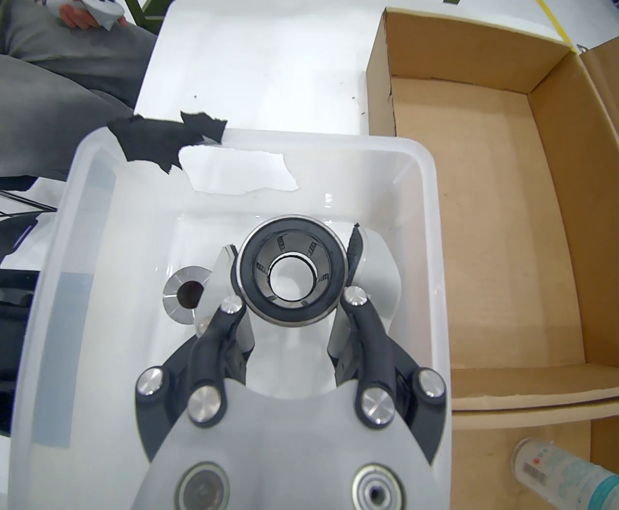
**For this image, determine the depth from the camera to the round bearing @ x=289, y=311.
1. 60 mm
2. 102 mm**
2. 102 mm

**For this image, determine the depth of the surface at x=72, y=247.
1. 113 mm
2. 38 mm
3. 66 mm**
1. 113 mm

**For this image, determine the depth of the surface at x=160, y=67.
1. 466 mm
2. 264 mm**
2. 264 mm

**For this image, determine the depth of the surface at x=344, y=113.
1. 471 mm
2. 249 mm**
2. 249 mm

